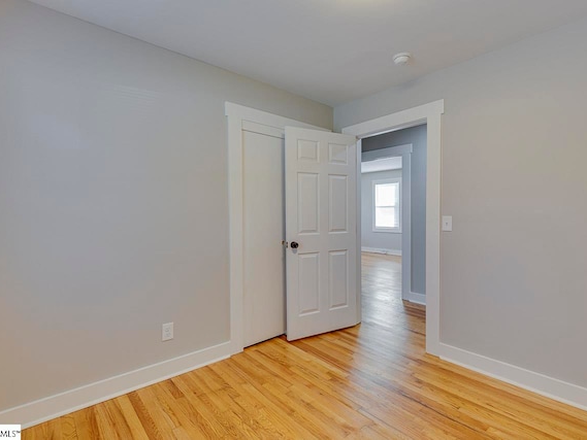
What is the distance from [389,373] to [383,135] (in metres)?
3.32

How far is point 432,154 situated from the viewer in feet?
7.97

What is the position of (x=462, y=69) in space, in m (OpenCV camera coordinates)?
(1.33, -1.18, 2.24)

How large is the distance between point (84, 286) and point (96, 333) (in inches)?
12.2

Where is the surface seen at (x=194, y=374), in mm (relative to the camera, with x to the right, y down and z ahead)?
(-736, 1158, 2215)

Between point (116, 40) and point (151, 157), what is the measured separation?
30.1 inches

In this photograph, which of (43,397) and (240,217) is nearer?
(43,397)

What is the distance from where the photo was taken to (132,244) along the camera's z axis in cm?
203

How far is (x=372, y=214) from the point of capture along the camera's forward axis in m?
9.19

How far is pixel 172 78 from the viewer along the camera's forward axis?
2.20 meters

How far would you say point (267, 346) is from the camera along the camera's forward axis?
266cm

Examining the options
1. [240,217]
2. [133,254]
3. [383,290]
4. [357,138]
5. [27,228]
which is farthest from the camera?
[383,290]

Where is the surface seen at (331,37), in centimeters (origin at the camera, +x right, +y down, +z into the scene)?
(26, -123, 196)

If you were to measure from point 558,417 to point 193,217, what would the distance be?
267cm

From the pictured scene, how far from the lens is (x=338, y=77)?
2542mm

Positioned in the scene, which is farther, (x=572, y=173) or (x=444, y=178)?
(x=444, y=178)

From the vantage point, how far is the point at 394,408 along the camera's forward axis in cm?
176

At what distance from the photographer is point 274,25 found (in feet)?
6.06

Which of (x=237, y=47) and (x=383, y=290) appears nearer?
(x=237, y=47)

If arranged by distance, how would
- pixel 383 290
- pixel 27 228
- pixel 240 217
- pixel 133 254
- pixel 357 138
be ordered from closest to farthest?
1. pixel 27 228
2. pixel 133 254
3. pixel 240 217
4. pixel 357 138
5. pixel 383 290

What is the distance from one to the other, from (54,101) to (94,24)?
0.57 meters

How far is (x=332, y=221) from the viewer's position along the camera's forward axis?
296 cm

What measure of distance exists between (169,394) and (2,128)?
6.04 feet
